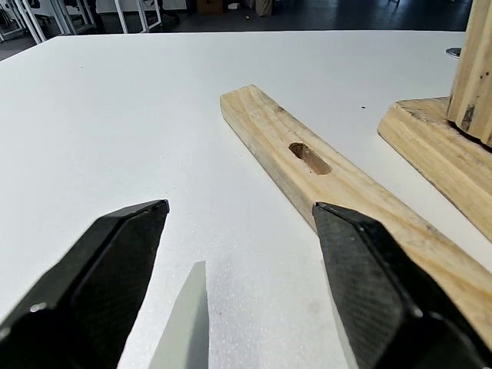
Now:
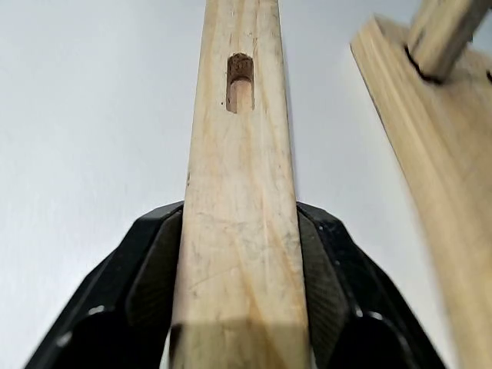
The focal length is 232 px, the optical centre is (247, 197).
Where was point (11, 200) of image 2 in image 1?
[116, 199]
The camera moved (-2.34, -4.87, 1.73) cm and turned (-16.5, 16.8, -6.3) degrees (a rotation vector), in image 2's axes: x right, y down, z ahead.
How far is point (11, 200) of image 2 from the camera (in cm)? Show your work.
In image 1: (116, 199)
Lens distortion: small
Corrected for the turn = (116, 199) rotated by (16.5, -16.8, 6.3) degrees = (-3, 97)
Shift in y = 97 - 200 = -103 px
Pixels from centre = 97 - 197 = -100 px
Depth = (focal length * move down - pixels from centre * move ahead) / shift = (232 * (-4.87) - (-100) * 1.73) / (-103) = (-1129.84 - (-173)) / (-103) = -956.84 / (-103) = 9.3 cm
